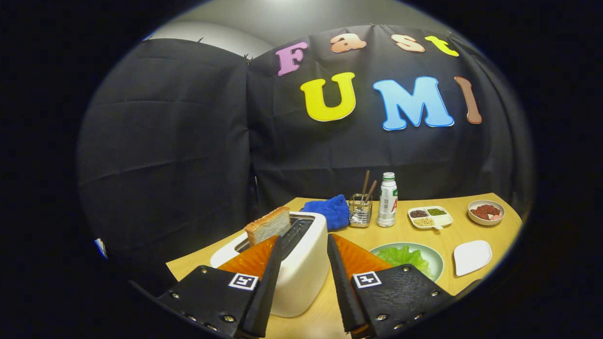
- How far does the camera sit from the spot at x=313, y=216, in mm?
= 274
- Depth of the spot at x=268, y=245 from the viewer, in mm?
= 122
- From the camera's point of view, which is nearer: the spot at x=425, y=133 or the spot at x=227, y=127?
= spot at x=425, y=133
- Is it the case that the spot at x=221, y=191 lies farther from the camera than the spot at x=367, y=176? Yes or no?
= Yes
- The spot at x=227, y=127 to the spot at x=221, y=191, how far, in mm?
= 454
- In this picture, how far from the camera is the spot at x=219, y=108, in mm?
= 815
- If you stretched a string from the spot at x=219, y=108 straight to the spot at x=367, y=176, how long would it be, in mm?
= 927
